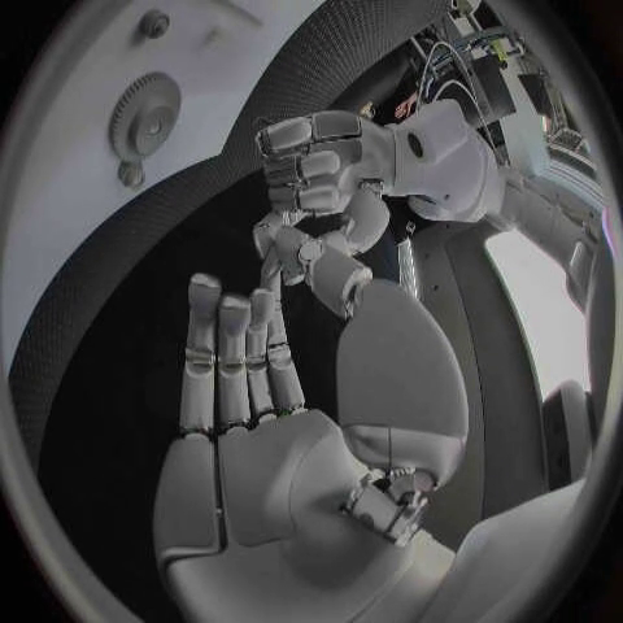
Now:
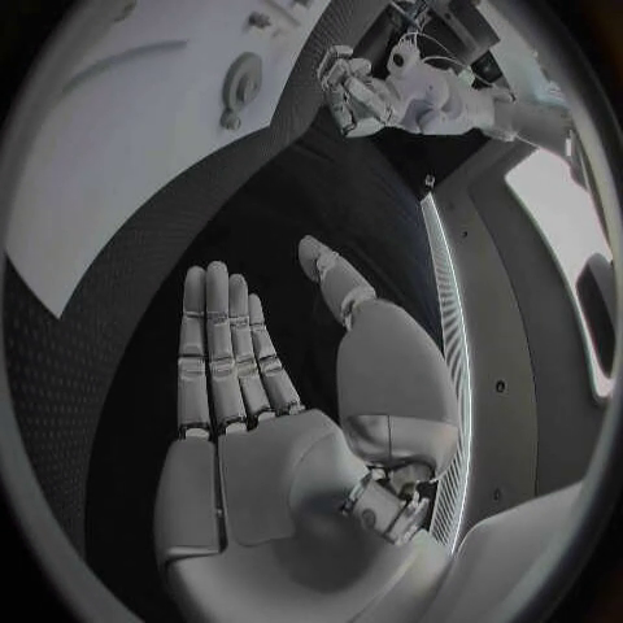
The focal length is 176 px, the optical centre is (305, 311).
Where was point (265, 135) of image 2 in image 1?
[216, 163]
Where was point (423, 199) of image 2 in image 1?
[401, 242]
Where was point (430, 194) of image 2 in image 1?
[408, 239]
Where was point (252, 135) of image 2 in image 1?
[191, 167]
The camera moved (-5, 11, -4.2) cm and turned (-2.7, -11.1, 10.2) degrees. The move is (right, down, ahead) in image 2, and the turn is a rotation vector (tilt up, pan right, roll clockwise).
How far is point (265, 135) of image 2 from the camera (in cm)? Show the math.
Match in image 1: (216, 163)
Lens distortion: too large to triangulate
Depth by eye ≈ 28.6 cm
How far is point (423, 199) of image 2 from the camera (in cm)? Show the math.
Match in image 1: (401, 242)
Lens distortion: too large to triangulate
Depth by eye ≈ 226.0 cm
